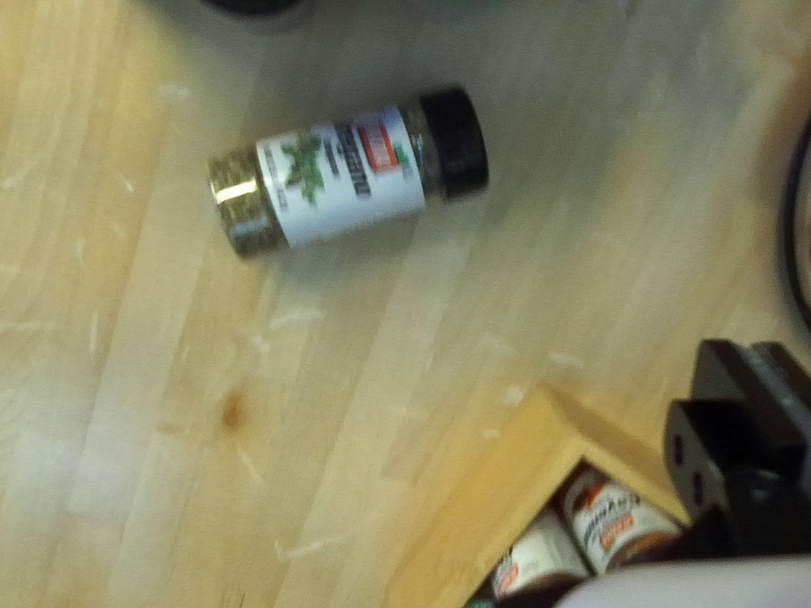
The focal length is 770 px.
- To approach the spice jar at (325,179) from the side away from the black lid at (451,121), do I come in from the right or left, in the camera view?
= left
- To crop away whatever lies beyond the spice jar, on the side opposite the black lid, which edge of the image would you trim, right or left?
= left
